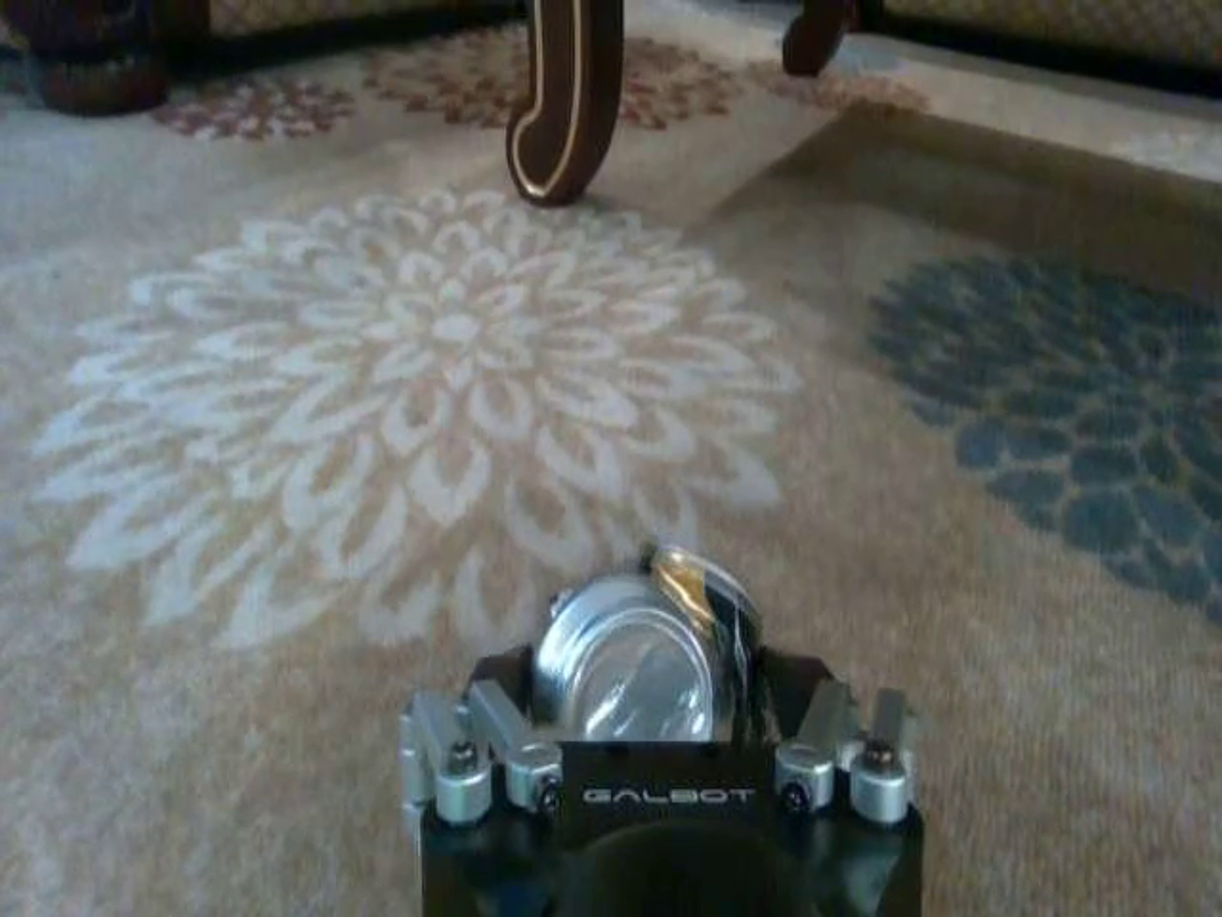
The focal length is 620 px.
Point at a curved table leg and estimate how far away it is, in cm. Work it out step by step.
Position in the image: (558, 138)
Opposite edges: (529, 94), (617, 109)
Apparent span = sqrt((617 - 529)**2 + (109 - 94)**2) = 89 px
Actual span ~ 7.9 cm
Depth = focal length * actual span / apparent span = 620 * 7.9 / 89 = 55.0 cm
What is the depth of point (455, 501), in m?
0.307
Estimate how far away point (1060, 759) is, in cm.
23.2
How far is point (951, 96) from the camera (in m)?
1.028
